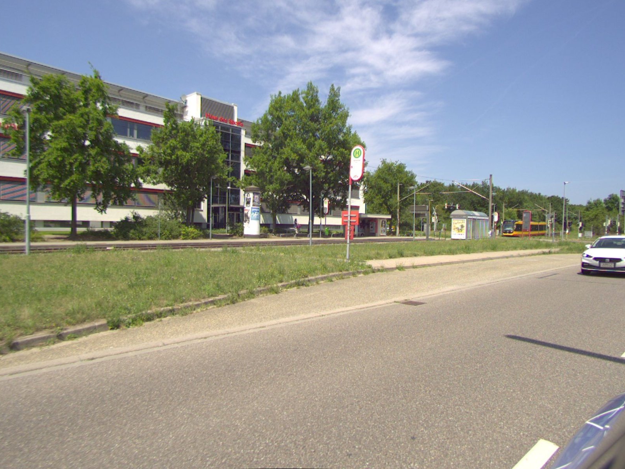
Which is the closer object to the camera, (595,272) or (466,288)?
(466,288)

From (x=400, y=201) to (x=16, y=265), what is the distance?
163 ft

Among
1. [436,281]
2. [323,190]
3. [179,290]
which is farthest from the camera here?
[323,190]

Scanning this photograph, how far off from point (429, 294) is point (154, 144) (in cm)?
2655

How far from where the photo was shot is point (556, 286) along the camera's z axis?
11.3 m

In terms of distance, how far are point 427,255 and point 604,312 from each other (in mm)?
11282

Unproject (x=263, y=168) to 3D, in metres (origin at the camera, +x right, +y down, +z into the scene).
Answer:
(-4.65, -5.99, 36.18)

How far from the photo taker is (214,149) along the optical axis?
27.8 meters

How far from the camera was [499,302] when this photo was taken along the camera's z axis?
340 inches

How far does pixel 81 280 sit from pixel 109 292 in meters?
1.81

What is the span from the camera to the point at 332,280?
10754 millimetres

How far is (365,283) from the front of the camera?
1072cm

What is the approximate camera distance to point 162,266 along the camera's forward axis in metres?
9.96

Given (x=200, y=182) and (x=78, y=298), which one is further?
(x=200, y=182)

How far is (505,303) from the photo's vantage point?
28.1 feet

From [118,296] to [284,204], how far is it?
39.7 m

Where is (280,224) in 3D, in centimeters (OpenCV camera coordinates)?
(-440, -135, 5264)

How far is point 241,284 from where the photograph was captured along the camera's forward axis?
8.43m

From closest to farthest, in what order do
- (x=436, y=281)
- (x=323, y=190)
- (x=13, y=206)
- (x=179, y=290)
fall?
1. (x=179, y=290)
2. (x=436, y=281)
3. (x=13, y=206)
4. (x=323, y=190)

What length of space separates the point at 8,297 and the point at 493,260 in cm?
1857

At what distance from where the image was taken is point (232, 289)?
747 cm

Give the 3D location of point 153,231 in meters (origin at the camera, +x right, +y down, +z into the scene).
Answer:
(-10.85, -0.18, 25.82)

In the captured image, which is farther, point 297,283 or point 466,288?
point 466,288
